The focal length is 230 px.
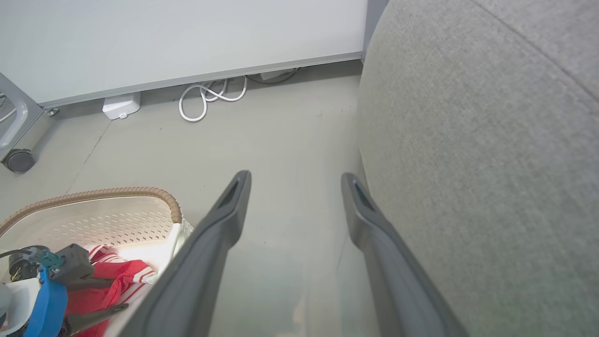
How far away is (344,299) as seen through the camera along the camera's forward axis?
0.34 metres

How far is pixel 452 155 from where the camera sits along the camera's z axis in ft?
0.42

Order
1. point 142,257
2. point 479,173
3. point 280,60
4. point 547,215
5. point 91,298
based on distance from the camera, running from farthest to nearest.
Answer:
point 280,60, point 142,257, point 91,298, point 479,173, point 547,215

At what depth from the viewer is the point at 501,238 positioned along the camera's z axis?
97 mm

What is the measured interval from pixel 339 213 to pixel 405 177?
0.25 metres

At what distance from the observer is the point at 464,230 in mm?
118

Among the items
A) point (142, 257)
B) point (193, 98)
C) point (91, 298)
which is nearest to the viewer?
point (91, 298)

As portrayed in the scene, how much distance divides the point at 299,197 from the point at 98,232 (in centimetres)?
34.2

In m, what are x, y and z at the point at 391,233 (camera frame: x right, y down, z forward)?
(0.031, 0.022, 0.073)

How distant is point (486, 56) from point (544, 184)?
7.4 cm

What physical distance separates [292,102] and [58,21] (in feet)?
1.76

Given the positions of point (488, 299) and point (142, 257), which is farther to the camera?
point (142, 257)

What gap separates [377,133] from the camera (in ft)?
0.80

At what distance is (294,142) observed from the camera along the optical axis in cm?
52.5

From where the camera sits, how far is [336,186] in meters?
0.45

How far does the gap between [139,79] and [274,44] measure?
36.3 centimetres

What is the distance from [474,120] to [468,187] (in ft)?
0.12

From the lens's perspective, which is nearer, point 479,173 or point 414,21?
point 479,173

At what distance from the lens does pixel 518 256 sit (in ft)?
0.29

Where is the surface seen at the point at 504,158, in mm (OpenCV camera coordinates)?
(95, -4, 100)

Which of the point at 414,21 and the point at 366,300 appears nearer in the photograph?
the point at 414,21

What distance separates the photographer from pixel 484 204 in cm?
10.7

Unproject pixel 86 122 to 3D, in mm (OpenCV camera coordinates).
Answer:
(-621, -129, 651)
